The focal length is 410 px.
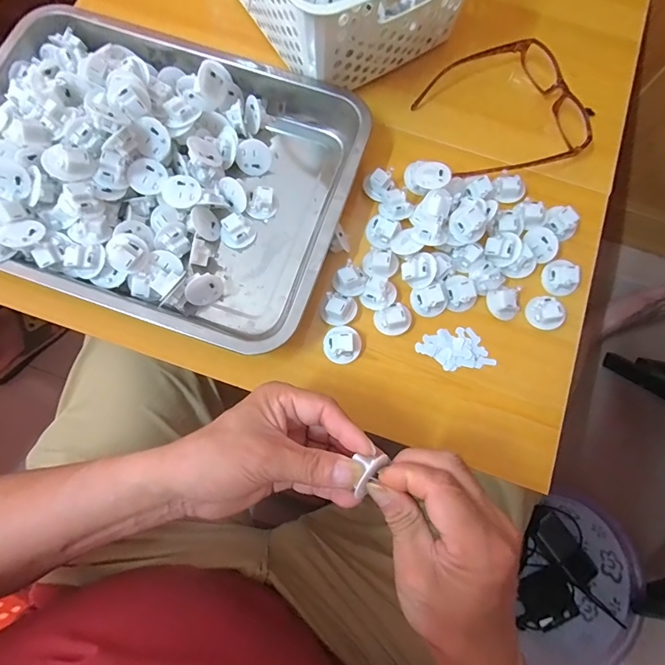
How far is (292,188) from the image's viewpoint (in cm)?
40.7

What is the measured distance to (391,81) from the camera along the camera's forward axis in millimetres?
431

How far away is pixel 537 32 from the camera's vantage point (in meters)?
0.464

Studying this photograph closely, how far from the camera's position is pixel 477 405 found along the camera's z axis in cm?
35.9

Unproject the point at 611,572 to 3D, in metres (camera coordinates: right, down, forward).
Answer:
(0.502, 0.432, 0.743)

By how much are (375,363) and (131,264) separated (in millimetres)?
224

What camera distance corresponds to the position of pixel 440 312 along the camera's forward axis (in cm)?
37.5

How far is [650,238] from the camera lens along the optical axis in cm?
90.9

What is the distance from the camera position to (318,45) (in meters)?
0.350

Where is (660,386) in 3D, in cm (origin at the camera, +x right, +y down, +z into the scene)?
(58.2, 9.6, 73.4)

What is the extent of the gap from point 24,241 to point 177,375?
17.3 cm

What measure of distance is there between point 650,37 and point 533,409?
1.818 ft

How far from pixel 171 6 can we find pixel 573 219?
48.9 cm

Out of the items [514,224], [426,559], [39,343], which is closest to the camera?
[426,559]

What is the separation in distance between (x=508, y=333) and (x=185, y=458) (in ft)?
0.941

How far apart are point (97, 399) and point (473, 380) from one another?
1.192 feet

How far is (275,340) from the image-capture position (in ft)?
1.081

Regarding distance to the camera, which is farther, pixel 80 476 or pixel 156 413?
pixel 156 413

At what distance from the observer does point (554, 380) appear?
1.198 feet

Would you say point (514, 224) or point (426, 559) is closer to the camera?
point (426, 559)

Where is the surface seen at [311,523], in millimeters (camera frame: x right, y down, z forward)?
(-25, 233, 503)

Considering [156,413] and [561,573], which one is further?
[561,573]

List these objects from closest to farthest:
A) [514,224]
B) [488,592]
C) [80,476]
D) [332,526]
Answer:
1. [488,592]
2. [80,476]
3. [514,224]
4. [332,526]
